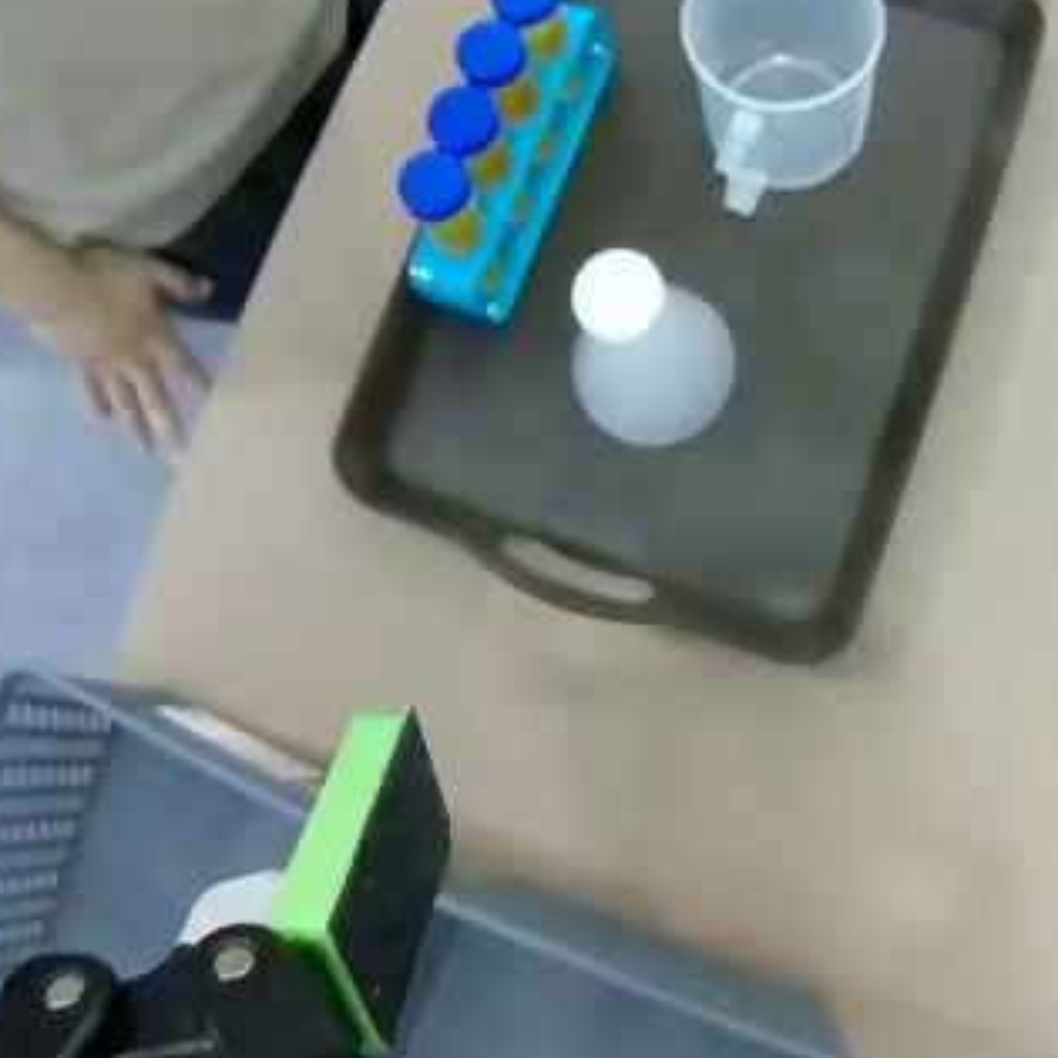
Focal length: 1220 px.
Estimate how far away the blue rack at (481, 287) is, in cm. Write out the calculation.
Physical size: about 17.6 cm
Edge pixels: (449, 307), (596, 12)
Size in the image = sqrt((596 - 449)^2 + (307 - 12)^2) = 330 px
Distance = focal length * physical size / size in the image = 1220 * 17.6 / 330 = 65.1 cm
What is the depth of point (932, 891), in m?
0.572
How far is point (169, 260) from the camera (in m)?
0.819
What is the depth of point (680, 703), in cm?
61.0
